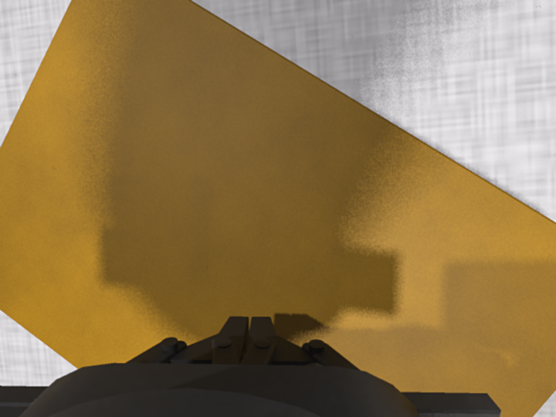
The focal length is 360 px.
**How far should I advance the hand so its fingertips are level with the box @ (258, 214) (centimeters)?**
I'd say 2.9 centimeters.

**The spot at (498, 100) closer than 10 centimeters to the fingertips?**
No.

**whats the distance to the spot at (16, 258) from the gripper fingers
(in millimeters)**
Something like 120 millimeters.

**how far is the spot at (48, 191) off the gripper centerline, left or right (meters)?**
Looks like 0.093 meters left.

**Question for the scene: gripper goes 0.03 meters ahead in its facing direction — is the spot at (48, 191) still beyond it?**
Yes.

